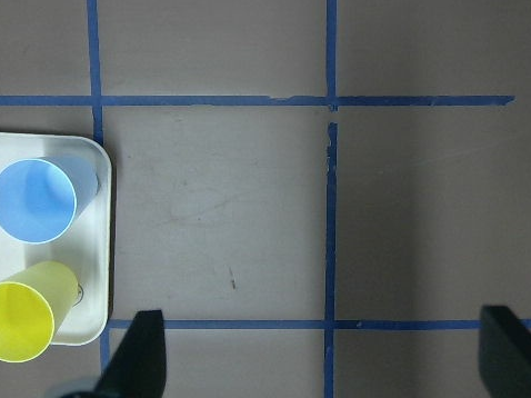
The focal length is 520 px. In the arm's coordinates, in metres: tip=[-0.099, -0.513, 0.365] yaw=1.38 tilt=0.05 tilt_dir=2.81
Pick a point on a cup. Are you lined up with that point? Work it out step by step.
Cup: pixel (38, 195)
Going straight down, the gripper lands at: (292, 164)
Gap right in the image ≈ -0.250 m
Gap up in the image ≈ -0.022 m
Image right, in the arm's axes = (cos(yaw), sin(yaw)) = (cos(1.38), sin(1.38)) = (0.190, 0.982)
Image up, in the arm's axes = (-sin(yaw), cos(yaw)) = (-0.982, 0.190)
Move = gap right * image right + gap up * image up = -0.250 * (0.190, 0.982) + (-0.022) * (-0.982, 0.190) = (-0.026, -0.250) m
Goal = tip + move = (-0.099, -0.513) + (-0.026, -0.250) = (-0.125, -0.763) m
Distance to move = sqrt((-0.026)^2 + (-0.250)^2) = 0.251 m
Lined up (within 0.02 m)? 0.251 >= 0.02, so no
